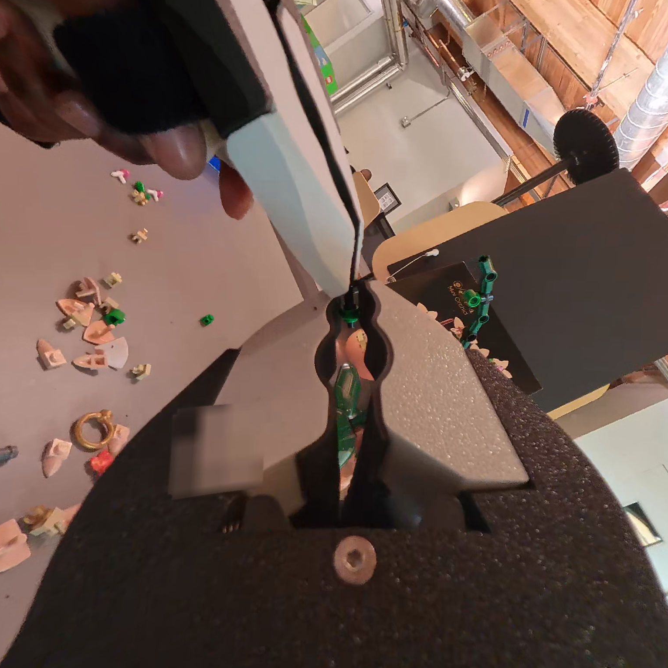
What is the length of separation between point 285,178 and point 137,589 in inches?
3.21

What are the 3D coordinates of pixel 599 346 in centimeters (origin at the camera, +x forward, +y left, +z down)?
(45.0, -36.0, 1.5)

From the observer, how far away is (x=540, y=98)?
9.684ft

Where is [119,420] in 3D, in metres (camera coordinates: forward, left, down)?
(0.209, 0.119, 0.047)

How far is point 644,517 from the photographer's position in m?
3.61

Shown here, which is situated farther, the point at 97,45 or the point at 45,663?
the point at 97,45

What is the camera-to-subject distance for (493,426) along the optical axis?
72mm

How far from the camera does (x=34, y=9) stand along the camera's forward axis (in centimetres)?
9.3

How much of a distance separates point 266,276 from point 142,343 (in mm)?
296

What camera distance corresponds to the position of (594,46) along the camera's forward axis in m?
2.65

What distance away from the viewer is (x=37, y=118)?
0.11m

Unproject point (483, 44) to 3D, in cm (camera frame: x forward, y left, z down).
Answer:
(319.3, -147.5, -284.5)

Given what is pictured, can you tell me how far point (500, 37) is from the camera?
3.13 metres

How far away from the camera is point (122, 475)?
6.8 cm

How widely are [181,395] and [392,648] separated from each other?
6.2cm

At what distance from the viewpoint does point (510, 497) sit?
6.0 cm

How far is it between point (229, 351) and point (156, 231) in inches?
11.23

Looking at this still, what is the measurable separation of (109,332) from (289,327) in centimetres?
17.8

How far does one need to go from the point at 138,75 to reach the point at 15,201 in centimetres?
19.4
